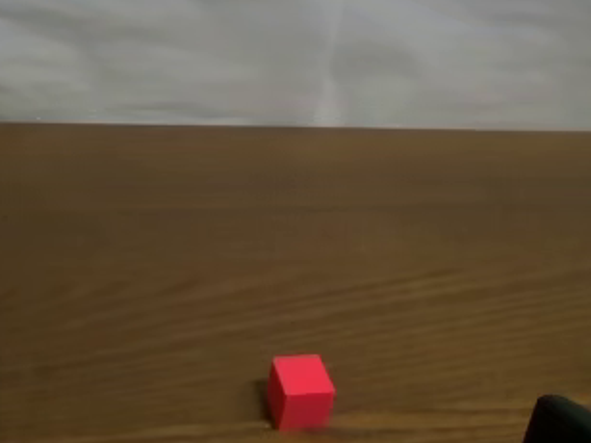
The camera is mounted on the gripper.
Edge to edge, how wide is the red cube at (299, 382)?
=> about 33 mm
